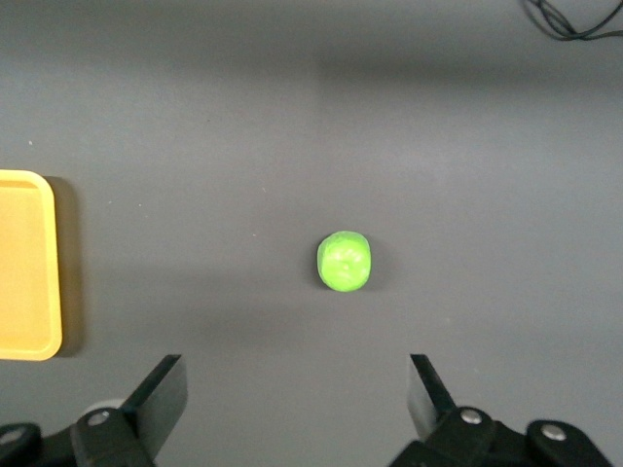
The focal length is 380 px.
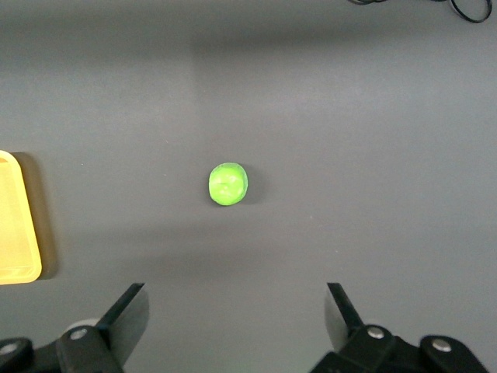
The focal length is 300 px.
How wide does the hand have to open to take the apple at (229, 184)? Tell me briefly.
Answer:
Something like 6.9 cm.
